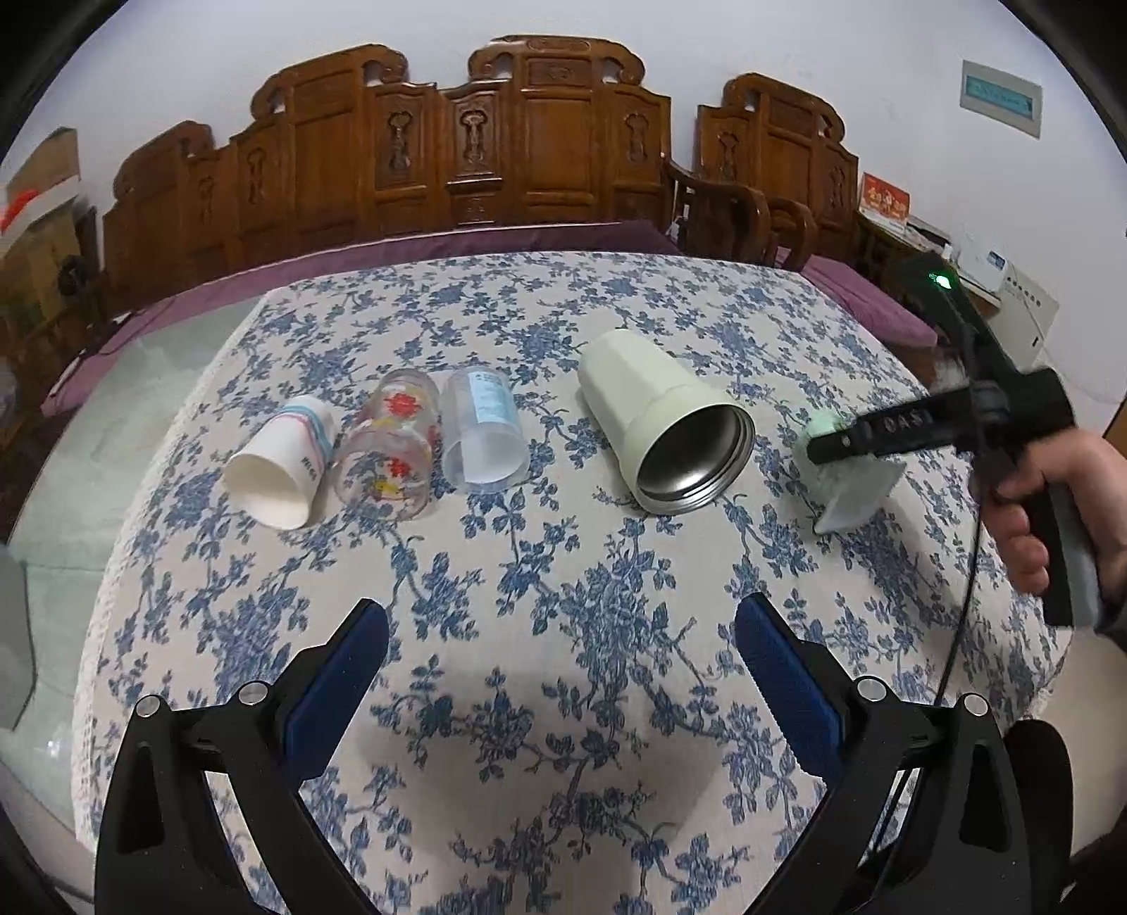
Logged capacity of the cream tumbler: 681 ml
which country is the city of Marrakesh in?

Marrakesh is in Morocco.

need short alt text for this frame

Cups lying on a floral-covered table

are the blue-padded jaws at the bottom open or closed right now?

wide open

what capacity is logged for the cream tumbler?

681 ml

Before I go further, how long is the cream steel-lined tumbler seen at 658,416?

14.9 centimeters

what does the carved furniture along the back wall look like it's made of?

It looks like dark, varnished wood.

